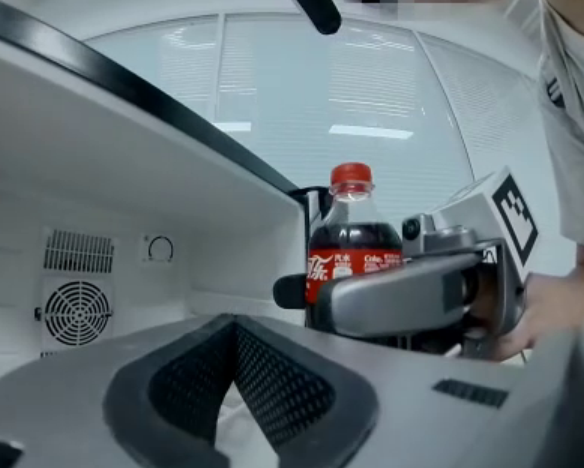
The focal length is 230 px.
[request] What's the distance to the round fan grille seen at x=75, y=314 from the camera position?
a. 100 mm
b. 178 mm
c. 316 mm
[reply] b
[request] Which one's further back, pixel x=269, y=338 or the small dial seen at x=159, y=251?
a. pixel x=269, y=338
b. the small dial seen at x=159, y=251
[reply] b
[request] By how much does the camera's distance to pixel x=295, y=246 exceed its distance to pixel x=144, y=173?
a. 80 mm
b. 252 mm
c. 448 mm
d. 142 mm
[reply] d
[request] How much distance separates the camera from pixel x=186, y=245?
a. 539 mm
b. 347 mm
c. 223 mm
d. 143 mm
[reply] b
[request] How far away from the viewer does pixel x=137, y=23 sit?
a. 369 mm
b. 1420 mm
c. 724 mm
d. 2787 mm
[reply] c
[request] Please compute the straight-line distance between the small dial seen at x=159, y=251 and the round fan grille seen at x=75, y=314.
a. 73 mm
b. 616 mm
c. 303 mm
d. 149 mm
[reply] d
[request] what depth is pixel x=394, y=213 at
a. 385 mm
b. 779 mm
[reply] b
